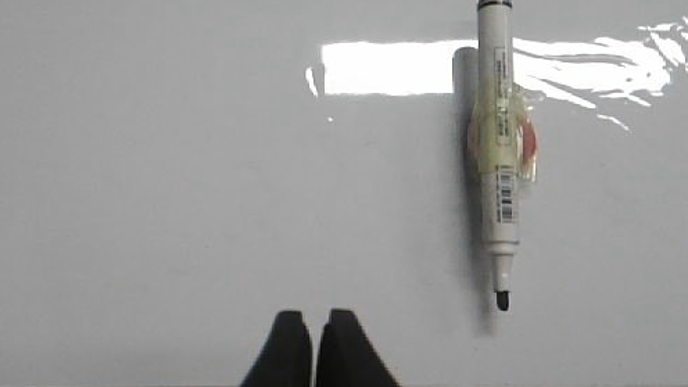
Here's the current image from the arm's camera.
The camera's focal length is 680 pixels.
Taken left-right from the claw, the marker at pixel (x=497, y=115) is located 81 millimeters right.
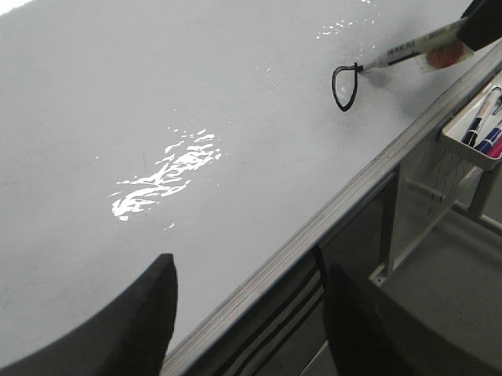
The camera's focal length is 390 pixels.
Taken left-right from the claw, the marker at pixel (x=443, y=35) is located 156 millimeters right.
